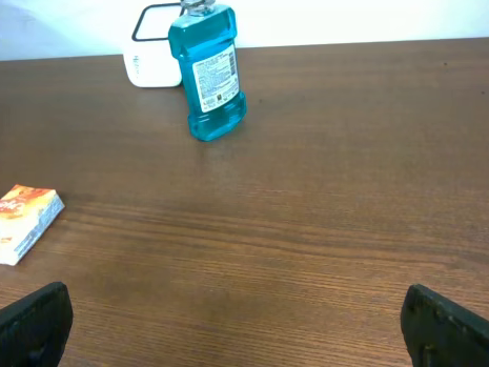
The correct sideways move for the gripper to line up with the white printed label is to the left.
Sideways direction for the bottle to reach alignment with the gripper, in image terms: right.
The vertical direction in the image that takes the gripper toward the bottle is up.
